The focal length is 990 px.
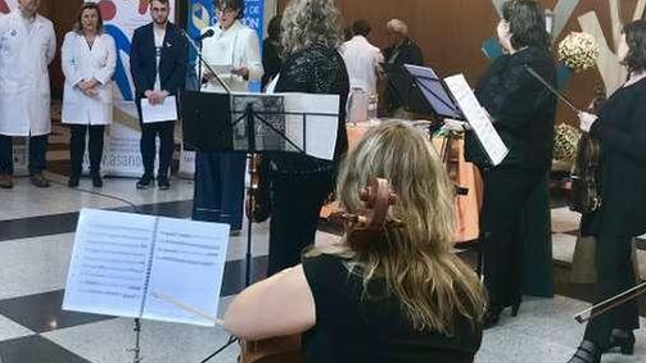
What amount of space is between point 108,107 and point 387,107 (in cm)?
400

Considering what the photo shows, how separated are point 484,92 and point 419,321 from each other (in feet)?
9.13

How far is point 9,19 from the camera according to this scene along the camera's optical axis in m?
7.46

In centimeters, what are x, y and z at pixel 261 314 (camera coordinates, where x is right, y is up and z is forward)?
(-12, -27, 197)

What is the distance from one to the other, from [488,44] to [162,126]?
2579mm

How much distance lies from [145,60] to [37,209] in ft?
4.76

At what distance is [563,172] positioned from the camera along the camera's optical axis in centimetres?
840

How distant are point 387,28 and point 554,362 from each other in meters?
8.27

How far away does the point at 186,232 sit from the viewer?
8.51 ft

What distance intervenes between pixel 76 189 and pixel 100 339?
370 cm

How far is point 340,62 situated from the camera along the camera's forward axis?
4.23 m

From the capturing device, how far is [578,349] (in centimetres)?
420

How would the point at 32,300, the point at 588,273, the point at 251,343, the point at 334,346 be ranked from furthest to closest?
the point at 588,273 → the point at 32,300 → the point at 251,343 → the point at 334,346

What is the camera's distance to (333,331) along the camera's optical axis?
1854 mm

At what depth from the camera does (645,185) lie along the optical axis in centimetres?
399

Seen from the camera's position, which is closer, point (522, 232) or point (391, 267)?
point (391, 267)

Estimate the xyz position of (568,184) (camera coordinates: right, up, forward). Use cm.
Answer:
(207, -2, 859)

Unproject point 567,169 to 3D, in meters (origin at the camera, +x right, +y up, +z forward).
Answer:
(1.95, 0.09, 8.11)

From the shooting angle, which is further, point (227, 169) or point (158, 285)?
point (227, 169)

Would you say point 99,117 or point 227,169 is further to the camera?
point 99,117

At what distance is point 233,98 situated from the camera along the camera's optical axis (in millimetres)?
4223

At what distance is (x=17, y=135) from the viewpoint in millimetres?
7589

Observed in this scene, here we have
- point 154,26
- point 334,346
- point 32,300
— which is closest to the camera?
point 334,346
